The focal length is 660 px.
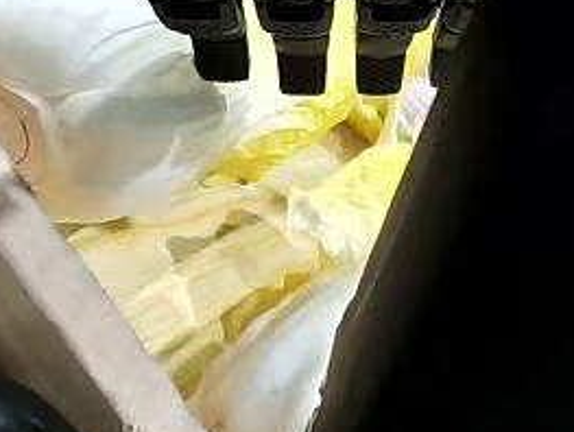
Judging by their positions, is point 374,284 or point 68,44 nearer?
point 374,284

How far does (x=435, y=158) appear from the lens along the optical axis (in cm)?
5.8

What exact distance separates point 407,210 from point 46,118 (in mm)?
124

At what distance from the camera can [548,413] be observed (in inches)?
2.33

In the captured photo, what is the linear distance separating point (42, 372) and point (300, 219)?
0.360 feet

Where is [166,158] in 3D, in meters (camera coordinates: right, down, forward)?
(-0.031, -0.015, 0.175)

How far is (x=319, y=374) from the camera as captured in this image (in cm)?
15.5

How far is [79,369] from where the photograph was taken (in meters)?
0.129

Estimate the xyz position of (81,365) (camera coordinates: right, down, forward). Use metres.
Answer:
(-0.037, 0.027, 0.128)

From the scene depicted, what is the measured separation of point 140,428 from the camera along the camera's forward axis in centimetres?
12.6

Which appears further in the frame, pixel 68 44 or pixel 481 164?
pixel 68 44

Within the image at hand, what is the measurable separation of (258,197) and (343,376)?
0.158 metres

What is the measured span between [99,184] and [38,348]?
0.163 feet

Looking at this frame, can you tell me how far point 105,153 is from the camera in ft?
0.545

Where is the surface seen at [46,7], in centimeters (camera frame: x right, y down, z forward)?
(-5.7, -5.0, 16.2)

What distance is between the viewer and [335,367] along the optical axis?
3.04 inches

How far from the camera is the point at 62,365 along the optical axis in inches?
5.14

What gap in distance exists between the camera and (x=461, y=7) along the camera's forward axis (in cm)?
10.5

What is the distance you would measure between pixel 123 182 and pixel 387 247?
0.118m

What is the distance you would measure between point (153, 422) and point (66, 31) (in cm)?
9.4
